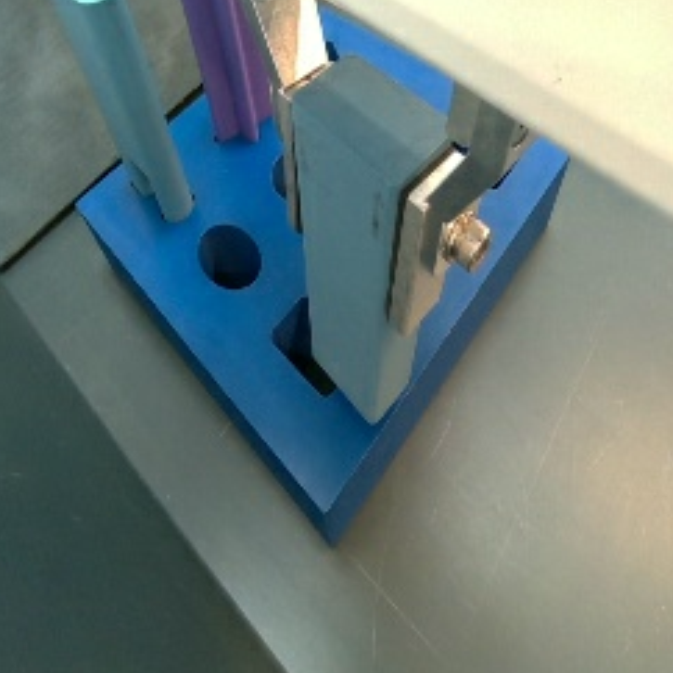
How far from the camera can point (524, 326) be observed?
0.280 metres

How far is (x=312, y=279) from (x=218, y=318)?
0.294 feet

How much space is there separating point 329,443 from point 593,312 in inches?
7.59

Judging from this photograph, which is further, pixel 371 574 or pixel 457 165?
pixel 371 574

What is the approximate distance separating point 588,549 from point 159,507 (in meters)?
0.230

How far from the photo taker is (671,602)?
209mm

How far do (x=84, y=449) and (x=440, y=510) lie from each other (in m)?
0.192

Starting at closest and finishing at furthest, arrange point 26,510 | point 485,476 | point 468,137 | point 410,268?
point 468,137 → point 410,268 → point 26,510 → point 485,476

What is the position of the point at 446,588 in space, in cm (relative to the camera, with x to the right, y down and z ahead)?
(5.5, 9.5, 21.8)

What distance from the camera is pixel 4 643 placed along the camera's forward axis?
0.117 meters

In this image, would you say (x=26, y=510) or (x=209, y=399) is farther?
(x=209, y=399)

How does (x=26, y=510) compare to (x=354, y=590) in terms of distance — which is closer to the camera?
(x=26, y=510)

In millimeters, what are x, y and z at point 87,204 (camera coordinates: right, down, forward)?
(-162, -65, 280)

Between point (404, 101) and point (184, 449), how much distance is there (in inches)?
7.98

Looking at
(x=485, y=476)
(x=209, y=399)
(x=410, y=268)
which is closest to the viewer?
(x=410, y=268)

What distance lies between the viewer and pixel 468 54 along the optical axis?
0.241 feet

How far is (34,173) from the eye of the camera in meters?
0.338

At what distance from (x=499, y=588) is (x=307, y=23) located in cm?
20.7

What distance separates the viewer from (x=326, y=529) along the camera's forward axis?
0.207 meters

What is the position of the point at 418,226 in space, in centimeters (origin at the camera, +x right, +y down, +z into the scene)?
(2.1, -2.1, 11.1)

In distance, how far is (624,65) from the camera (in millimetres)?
63

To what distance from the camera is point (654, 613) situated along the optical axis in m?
0.208

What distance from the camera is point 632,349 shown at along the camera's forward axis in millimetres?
268
